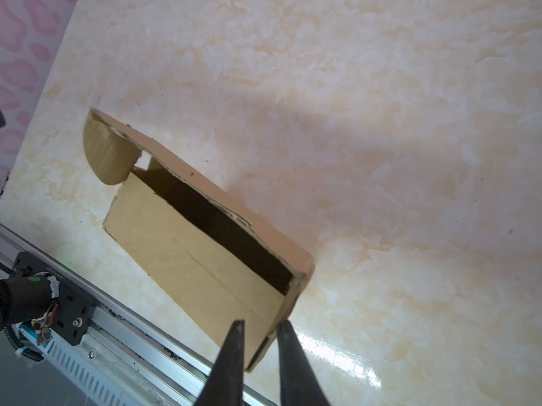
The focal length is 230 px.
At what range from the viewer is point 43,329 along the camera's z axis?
1.107ft

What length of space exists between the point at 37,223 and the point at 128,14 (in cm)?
40.5

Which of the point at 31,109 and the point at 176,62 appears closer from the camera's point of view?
the point at 176,62

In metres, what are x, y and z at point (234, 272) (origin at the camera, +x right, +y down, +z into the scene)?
(-0.023, 0.041, 0.141)

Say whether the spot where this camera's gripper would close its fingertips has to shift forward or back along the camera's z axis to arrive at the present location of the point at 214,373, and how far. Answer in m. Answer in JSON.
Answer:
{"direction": "back", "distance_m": 0.029}

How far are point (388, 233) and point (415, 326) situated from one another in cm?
9.2

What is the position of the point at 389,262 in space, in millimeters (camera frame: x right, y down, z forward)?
(131, 62, 260)

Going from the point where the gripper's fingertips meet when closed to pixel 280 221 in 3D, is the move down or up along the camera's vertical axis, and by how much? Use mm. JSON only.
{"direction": "up", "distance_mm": 29}

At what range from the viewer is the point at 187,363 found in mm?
302

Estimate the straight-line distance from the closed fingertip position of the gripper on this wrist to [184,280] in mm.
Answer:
76

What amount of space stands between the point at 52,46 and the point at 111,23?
8.94 inches

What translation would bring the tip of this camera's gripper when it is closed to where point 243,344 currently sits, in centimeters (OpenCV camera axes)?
(-0.5, -0.1, -0.9)

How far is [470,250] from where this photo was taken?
24.4 cm

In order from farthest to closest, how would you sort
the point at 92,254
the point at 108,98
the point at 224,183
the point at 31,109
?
the point at 31,109 → the point at 108,98 → the point at 92,254 → the point at 224,183

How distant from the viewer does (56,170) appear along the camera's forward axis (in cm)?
40.9

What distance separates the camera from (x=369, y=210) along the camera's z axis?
0.272 m

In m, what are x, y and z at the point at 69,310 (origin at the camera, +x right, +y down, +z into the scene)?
(-0.318, 0.158, 0.342)

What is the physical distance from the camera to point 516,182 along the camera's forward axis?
24.4 cm

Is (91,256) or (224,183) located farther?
(91,256)

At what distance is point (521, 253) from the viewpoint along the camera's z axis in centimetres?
23.4

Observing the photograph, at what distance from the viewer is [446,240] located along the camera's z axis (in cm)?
25.0

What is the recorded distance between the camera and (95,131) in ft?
0.457

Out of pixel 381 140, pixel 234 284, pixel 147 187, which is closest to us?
pixel 234 284

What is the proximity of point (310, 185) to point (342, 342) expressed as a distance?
0.174 meters

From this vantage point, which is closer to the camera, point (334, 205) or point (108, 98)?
point (334, 205)

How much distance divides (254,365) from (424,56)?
352 millimetres

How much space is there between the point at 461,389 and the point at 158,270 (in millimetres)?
302
